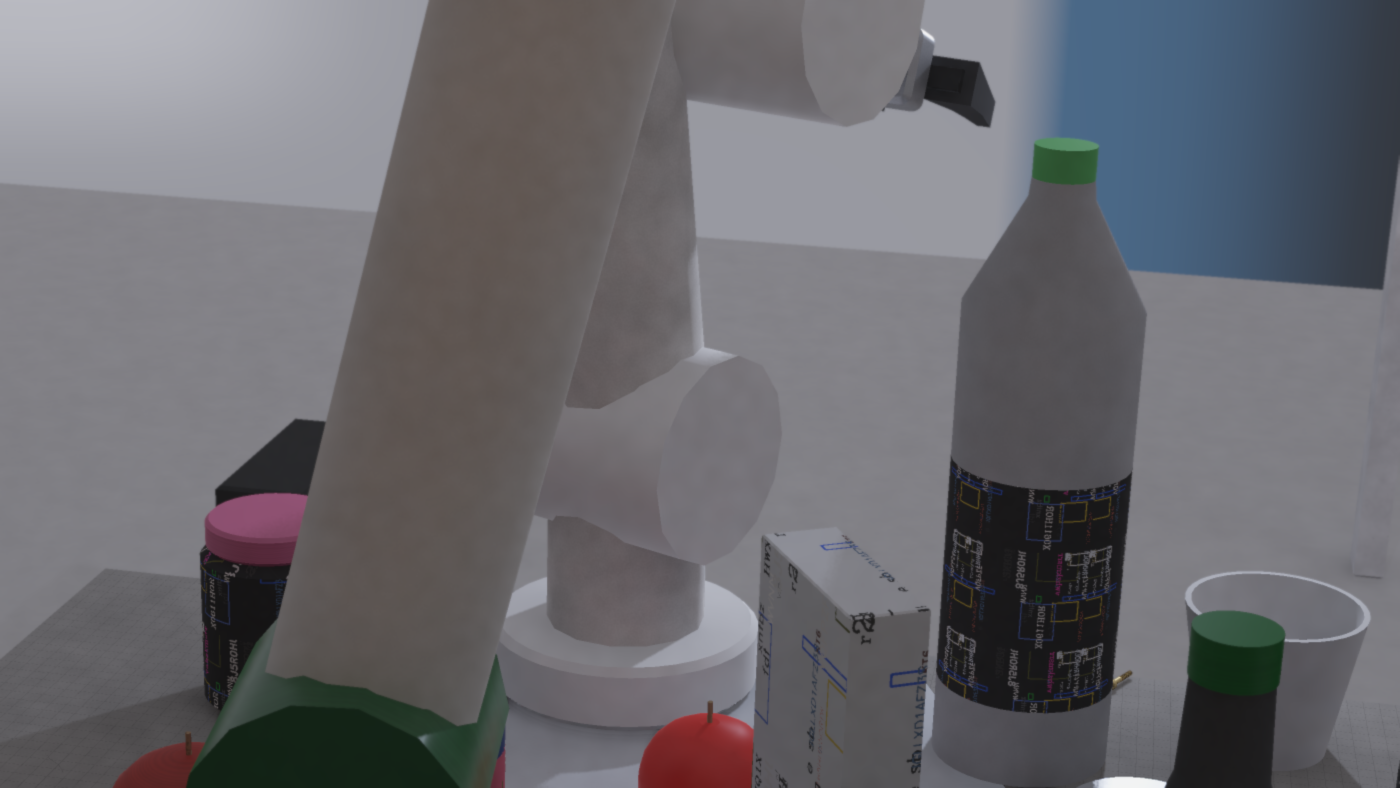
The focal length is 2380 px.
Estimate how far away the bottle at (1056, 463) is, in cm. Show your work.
Physical span ≈ 8.6 cm
Endpoints: (951, 455), (1132, 469)
Span in the image = √((1132 - 951)² + (469 - 455)²) = 182 px
Distance from the camera = focal length × physical span / span in the image = 2380 × 8.6 / 182 = 112.5 cm
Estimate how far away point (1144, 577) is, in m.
3.713
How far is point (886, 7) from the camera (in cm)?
113.4
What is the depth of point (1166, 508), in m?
4.012
